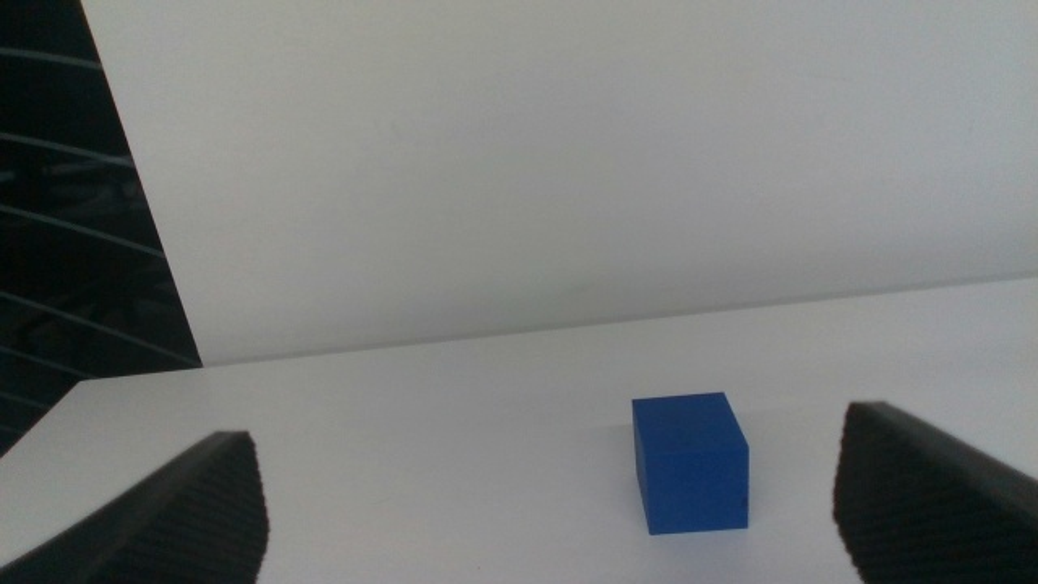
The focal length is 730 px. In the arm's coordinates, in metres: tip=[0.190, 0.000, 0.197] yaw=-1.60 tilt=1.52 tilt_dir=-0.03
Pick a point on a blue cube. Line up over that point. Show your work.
Blue cube: pixel (690, 440)
Spot straight below the gripper: below the image
Gap right in the image ≈ 0.068 m
Gap up in the image ≈ 0.198 m
Image right, in the arm's axes = (cos(yaw), sin(yaw)) = (cos(-1.60), sin(-1.60)) = (-0.029, -1.000)
Image up, in the arm's axes = (-sin(yaw), cos(yaw)) = (1.000, -0.029)
Move = gap right · image right + gap up · image up = 0.068 · (-0.029, -1.000) + 0.198 · (1.000, -0.029) = (0.196, -0.074) m
Target = tip + move = (0.190, 0.000) + (0.196, -0.074) = (0.386, -0.074) m
Length of the move = √(0.196² + (-0.074)²) = 0.210 m
Already lined up (within 0.02 m)? 0.210 ≥ 0.02, so no
